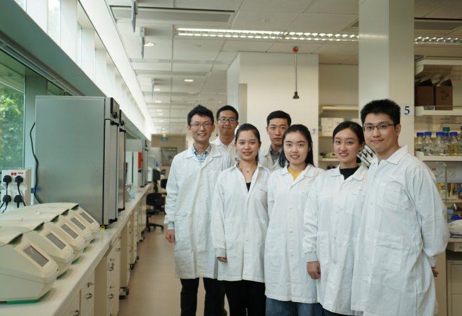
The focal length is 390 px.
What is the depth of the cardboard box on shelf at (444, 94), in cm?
337.5
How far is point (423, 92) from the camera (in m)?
3.506
